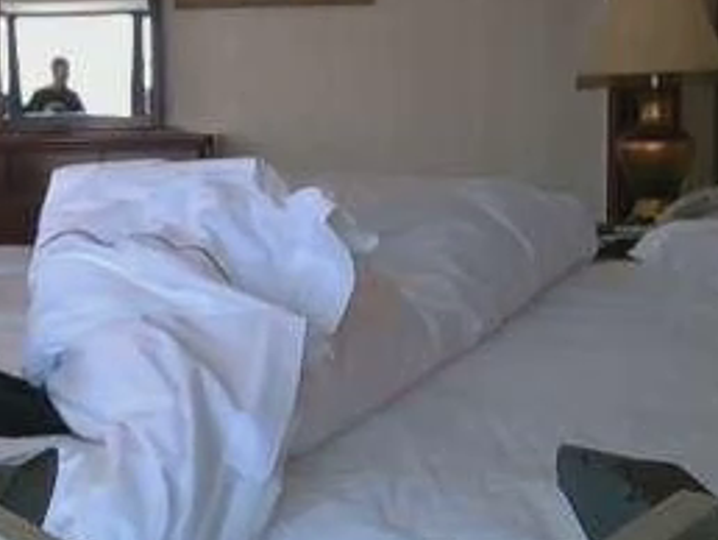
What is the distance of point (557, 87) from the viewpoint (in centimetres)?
442.6

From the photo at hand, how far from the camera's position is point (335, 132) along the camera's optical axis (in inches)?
173.42

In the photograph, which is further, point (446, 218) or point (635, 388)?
point (446, 218)

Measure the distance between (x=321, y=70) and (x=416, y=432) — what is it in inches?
130.85

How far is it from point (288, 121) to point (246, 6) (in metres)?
0.485

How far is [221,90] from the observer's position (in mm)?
4355

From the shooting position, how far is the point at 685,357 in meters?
1.580

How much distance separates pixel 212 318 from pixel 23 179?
3.070 metres

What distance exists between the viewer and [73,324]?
1107 mm

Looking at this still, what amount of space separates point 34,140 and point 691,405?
304.5cm

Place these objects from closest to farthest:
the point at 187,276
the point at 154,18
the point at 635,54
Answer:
the point at 187,276 → the point at 635,54 → the point at 154,18

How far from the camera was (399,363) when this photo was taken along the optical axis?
4.315 ft

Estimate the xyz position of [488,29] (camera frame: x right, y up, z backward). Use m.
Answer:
(0.505, 0.962, -4.386)

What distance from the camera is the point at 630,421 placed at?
4.125 feet

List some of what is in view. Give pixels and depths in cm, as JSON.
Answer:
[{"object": "thick rumpled ridge", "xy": [193, 343], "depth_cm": 98.1}]

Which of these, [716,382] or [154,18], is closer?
[716,382]

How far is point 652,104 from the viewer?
3.192 meters

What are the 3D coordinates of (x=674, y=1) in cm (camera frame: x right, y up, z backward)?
(85.7, 73.9, -305.9)
